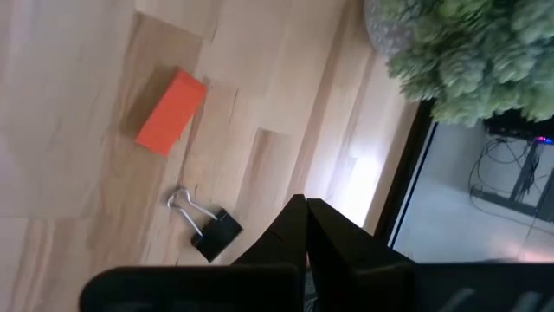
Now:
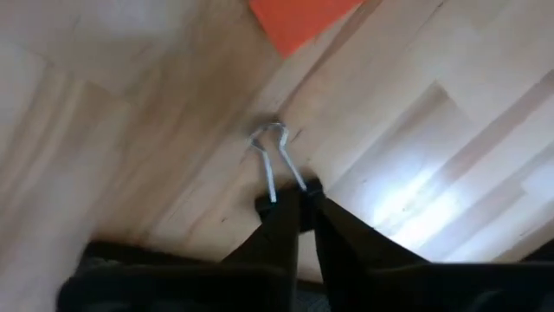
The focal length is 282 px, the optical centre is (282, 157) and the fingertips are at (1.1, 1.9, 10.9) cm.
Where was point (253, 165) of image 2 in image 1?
[178, 219]
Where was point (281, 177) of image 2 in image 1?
[200, 219]
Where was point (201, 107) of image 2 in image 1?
[132, 200]
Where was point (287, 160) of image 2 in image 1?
[198, 207]
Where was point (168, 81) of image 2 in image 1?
[107, 195]
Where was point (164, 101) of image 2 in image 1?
[109, 207]
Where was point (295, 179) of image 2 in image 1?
[209, 216]
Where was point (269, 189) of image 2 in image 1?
[195, 229]
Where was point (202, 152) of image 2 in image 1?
[144, 226]
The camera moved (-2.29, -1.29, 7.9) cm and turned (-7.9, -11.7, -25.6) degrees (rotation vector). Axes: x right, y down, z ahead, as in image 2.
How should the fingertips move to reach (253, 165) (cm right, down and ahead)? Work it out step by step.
Match in image 1: (178, 219)
Lens distortion: small
With the camera's turn undone = (178, 219) rotated by (7.9, 11.7, 25.6) degrees = (232, 143)
Shift in y = 143 - 165 = -22 px
Pixels from centre = 143 - 157 = -14 px
Depth = (focal length * move down - pixels from centre * move ahead) / shift = (282 * (-1.29) - (-14) * 7.9) / (-22) = (-363.78 - (-110.6)) / (-22) = -253.18 / (-22) = 11.5 cm
Right of the camera = (x - centre x) * depth / focal length = (253 - 282) * 11.5 / 282 = -1.2 cm
Down from the camera = (y - centre y) * depth / focal length = (165 - 157) * 11.5 / 282 = 0.3 cm
Offset = (right, down, depth) - fingertips = (-1.2, 0.3, 11.5) - (1.1, 1.9, 10.9) = (-2.3, -1.6, 0.6) cm
Between the fingers? maybe
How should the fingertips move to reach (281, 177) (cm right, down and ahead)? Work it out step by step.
Match in image 1: (200, 219)
Lens distortion: small
With the camera's turn undone = (200, 219) rotated by (7.9, 11.7, 25.6) degrees = (249, 152)
Shift in x = 249 - 281 = -32 px
Pixels from centre = 249 - 282 = -33 px
Depth = (focal length * move right - pixels from centre * move ahead) / shift = (282 * (-2.29) - (-33) * 7.9) / (-32) = (-645.78 - (-260.7)) / (-32) = -385.08 / (-32) = 12.0 cm
Right of the camera = (x - centre x) * depth / focal length = (281 - 282) * 12.0 / 282 = 0.0 cm
Down from the camera = (y - centre y) * depth / focal length = (177 - 157) * 12.0 / 282 = 0.9 cm
Offset = (right, down, depth) - fingertips = (0.0, 0.9, 12.0) - (1.1, 1.9, 10.9) = (-1.1, -1.0, 1.1) cm
Between the fingers? maybe
